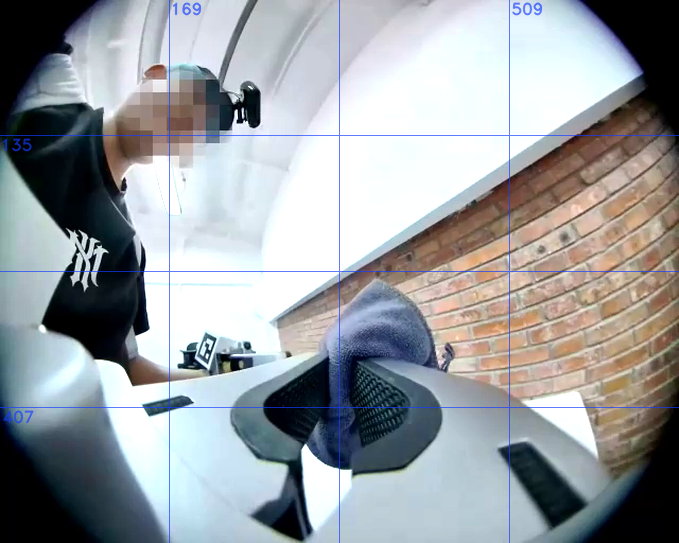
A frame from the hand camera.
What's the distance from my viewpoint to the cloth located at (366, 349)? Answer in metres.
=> 0.09 metres, roughly.
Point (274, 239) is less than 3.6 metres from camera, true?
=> Yes
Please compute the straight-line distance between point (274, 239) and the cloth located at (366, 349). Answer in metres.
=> About 2.24 metres apart.
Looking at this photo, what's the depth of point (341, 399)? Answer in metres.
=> 0.10 metres, roughly.
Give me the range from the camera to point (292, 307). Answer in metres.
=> 1.53 metres.
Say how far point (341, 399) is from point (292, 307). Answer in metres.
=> They're about 1.53 metres apart.
